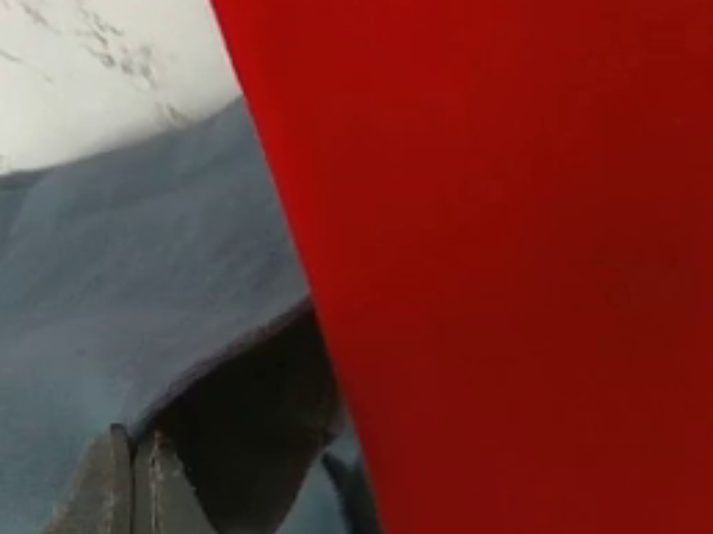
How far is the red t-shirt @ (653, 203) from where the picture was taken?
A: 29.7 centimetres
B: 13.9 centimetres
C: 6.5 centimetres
B
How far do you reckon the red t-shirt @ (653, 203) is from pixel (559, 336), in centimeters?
1.9 centimetres
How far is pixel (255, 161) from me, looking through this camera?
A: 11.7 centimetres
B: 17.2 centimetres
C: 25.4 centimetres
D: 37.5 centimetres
C
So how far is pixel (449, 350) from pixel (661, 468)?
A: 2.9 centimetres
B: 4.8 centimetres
A
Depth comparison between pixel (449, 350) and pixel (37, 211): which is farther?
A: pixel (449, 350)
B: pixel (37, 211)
B
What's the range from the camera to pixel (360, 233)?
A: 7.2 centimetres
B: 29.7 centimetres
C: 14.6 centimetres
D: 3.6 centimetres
C
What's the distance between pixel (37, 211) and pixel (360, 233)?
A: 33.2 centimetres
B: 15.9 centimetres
B
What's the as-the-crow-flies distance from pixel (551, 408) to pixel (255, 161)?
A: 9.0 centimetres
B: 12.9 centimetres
B
